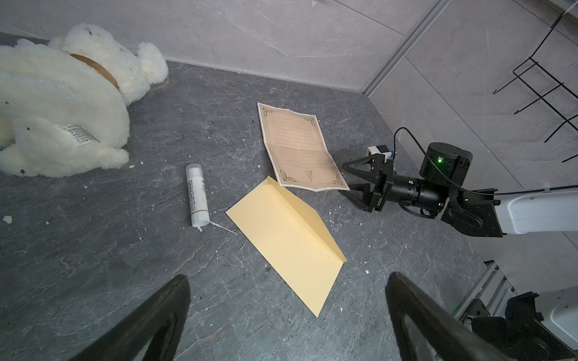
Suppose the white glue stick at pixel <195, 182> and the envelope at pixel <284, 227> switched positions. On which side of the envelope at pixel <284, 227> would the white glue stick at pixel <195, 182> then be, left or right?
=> Right.
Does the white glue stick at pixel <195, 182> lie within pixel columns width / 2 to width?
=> No.
